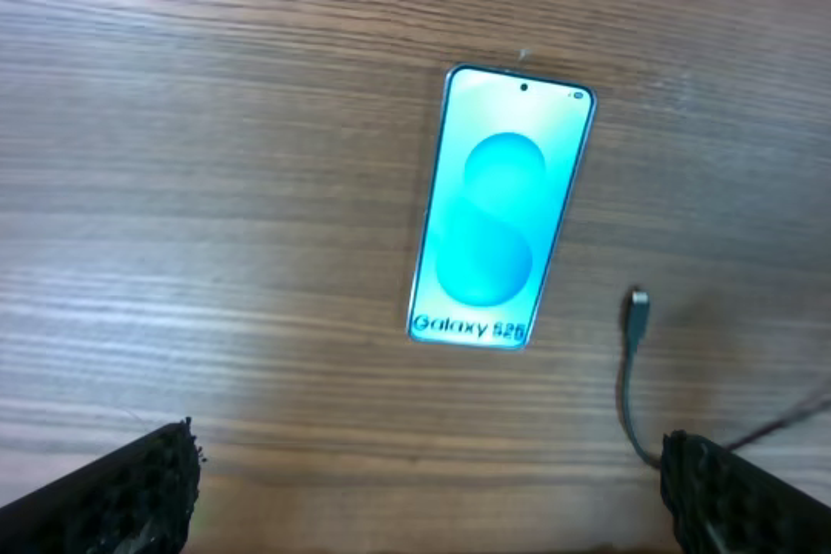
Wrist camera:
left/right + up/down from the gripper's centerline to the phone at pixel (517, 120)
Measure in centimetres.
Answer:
3.6 cm to the right, then 3.6 cm up
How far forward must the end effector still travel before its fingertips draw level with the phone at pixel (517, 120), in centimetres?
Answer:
16.9 cm
